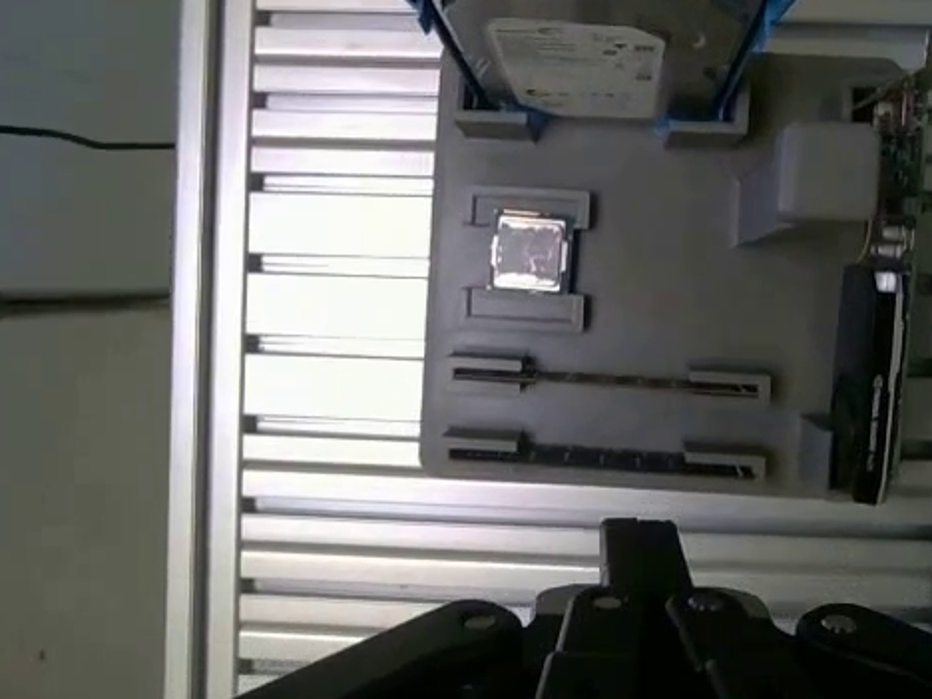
Prompt: How far do you reckon the blue-framed hard drive at (590, 22) is from the processor chip at (528, 243)?
Response: 12.9cm

Prompt: i wonder if the processor chip at (528, 243) is wider than 1.8cm
Return a boolean.
Response: true

Prompt: what is distance of the processor chip at (528, 243) to the camera
Response: 35.6cm

